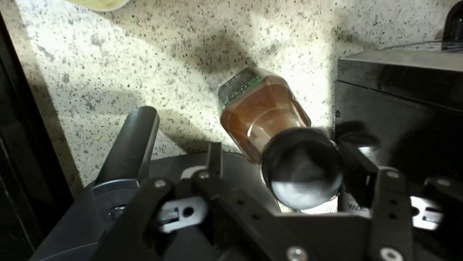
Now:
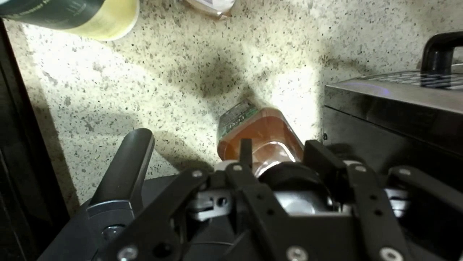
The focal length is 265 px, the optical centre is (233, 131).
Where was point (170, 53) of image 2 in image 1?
[173, 25]
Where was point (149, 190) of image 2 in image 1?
[154, 171]
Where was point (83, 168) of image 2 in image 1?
[85, 149]
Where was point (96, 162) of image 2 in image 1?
[98, 143]
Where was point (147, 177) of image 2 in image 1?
[152, 158]
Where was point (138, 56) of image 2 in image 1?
[139, 28]
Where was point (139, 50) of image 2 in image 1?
[140, 22]
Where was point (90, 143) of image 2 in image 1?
[91, 123]
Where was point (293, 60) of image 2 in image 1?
[304, 32]
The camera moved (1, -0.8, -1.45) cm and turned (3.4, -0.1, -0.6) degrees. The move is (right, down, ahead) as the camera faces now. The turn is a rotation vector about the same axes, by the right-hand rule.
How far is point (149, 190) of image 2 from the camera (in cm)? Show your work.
Match in image 1: (154, 171)
Lens distortion: small
Without the rotation = (154, 171) rotated by (-3.4, 0.1, 0.6) degrees = (153, 186)
Disparity in x = 153 - 149 = 4 px, too small to triangulate
Estimated depth ≈ 30.6 cm
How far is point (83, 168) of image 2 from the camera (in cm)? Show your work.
Match in image 1: (85, 149)
Lens distortion: small
Without the rotation = (85, 149) rotated by (-3.4, 0.1, 0.6) degrees = (85, 163)
Disparity in y = 163 - 168 = -5 px, too small to triangulate
Estimated depth ≈ 34.6 cm
